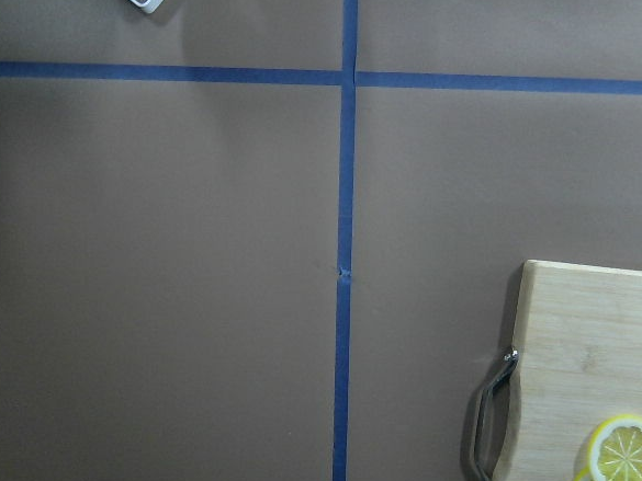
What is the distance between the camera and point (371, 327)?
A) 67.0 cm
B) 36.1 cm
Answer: B) 36.1 cm
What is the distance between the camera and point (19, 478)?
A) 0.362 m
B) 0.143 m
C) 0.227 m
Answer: A) 0.362 m
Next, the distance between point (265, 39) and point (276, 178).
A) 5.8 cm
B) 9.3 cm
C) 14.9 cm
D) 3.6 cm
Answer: B) 9.3 cm
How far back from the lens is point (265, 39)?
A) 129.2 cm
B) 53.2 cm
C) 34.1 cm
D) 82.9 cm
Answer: C) 34.1 cm
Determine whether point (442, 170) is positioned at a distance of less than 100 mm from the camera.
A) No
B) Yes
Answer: A) No
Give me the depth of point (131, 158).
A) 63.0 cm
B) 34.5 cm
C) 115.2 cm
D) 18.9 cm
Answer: B) 34.5 cm
